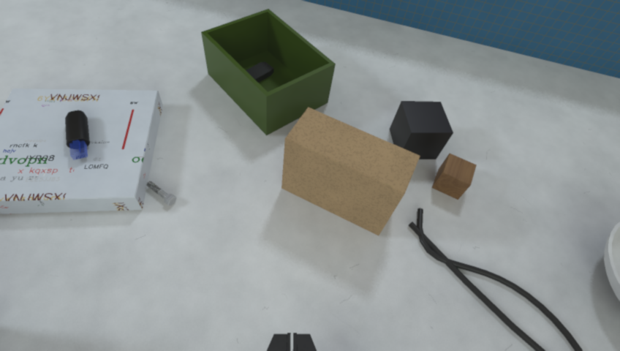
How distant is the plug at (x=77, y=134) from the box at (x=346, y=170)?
24.6 centimetres
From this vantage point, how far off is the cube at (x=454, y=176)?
34.8 centimetres
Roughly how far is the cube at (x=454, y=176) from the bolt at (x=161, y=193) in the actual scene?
28.1 centimetres
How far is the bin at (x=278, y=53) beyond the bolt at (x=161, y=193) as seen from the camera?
12.4 centimetres
